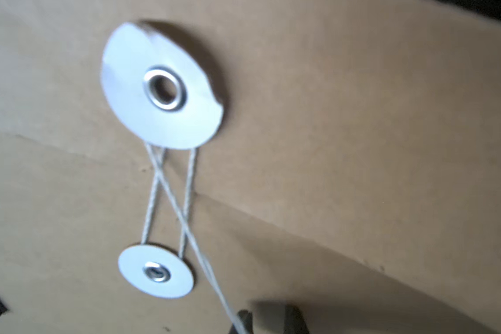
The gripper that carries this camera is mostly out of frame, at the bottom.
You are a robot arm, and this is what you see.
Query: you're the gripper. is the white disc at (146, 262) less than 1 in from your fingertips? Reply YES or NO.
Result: NO
